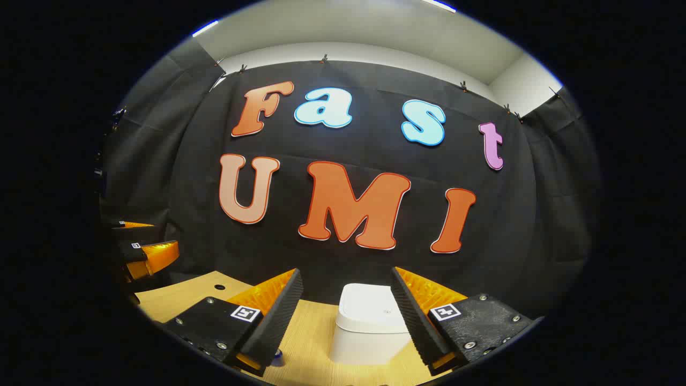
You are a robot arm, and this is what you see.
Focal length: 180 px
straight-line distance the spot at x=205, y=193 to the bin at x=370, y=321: 719 mm.
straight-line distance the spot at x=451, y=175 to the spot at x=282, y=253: 669 mm.
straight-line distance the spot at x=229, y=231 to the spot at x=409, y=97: 913 mm.
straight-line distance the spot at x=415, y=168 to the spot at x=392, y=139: 131 mm.
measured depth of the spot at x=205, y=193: 521 mm.
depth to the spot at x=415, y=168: 518 mm.
